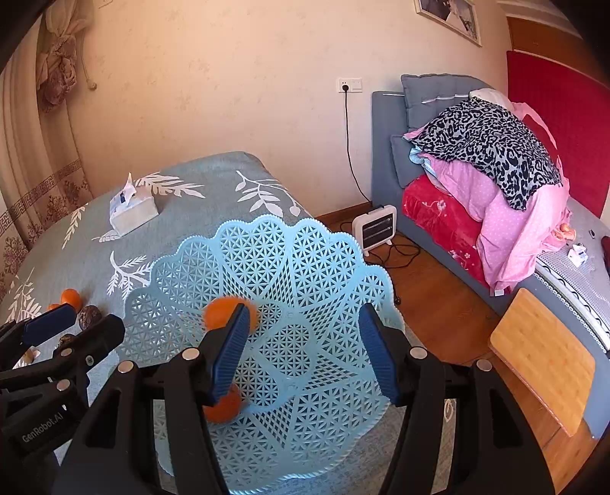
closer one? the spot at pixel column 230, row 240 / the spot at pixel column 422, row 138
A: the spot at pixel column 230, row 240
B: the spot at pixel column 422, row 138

A: the spot at pixel column 230, row 240

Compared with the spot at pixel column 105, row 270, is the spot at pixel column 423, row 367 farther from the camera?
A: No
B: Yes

A: No

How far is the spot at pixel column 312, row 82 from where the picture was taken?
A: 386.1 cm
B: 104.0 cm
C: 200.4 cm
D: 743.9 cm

B: 104.0 cm

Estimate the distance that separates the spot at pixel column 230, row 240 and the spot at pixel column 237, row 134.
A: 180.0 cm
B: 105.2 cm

B: 105.2 cm

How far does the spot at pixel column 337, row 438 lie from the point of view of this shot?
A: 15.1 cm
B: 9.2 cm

B: 9.2 cm

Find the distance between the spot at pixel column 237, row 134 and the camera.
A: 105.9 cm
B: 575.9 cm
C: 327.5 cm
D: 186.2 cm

A: 105.9 cm

